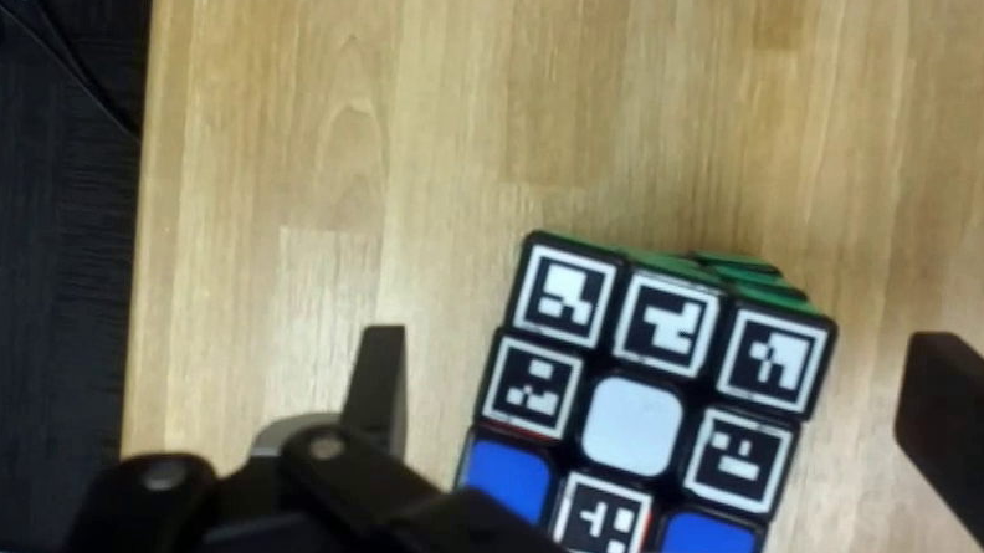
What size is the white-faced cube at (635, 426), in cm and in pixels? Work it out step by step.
Real size ≈ 1.4 cm
Endpoints: (587, 413), (676, 438)
Size in the image = √((676 - 587)² + (438 - 413)²) = 92 px
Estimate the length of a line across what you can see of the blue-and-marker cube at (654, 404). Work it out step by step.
Real size ≈ 4.9 cm
Endpoints: (490, 352), (795, 450)
Size in the image = √((795 - 490)² + (450 - 352)²) = 320 px
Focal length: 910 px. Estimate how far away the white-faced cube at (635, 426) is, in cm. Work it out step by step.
Distance from the camera = focal length × real size / size in the image = 910 × 1.4 / 92 = 13.8 cm
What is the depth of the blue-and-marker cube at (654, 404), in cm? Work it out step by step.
Distance from the camera = focal length × real size / size in the image = 910 × 4.9 / 320 = 13.9 cm
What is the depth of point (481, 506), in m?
0.10
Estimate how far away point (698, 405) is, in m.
0.14
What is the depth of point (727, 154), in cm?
20.1
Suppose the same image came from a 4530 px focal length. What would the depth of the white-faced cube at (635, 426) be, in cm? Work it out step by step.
Distance from the camera = focal length × real size / size in the image = 4530 × 1.4 / 92 = 68.9 cm
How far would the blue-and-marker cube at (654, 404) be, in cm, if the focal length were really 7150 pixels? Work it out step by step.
Distance from the camera = focal length × real size / size in the image = 7150 × 4.9 / 320 = 109.5 cm
